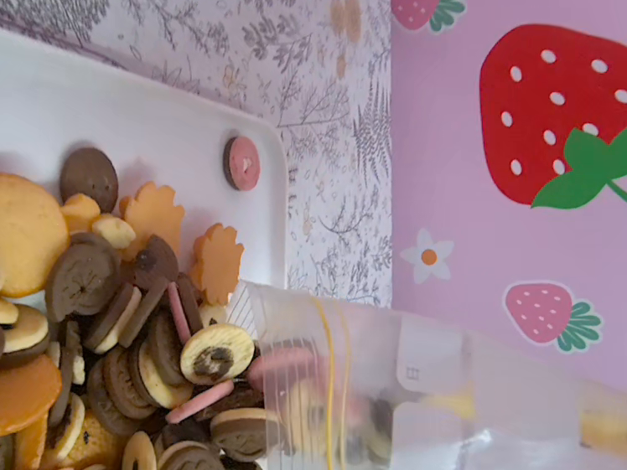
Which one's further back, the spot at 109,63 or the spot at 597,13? the spot at 597,13
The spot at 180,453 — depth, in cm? about 19.9 cm
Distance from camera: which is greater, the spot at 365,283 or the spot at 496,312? the spot at 496,312
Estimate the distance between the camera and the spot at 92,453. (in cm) about 20.9 cm
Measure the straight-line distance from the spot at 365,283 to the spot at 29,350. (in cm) about 42.0 cm
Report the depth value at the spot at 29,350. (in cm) about 18.3 cm
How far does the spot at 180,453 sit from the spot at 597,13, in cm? about 61.8 cm
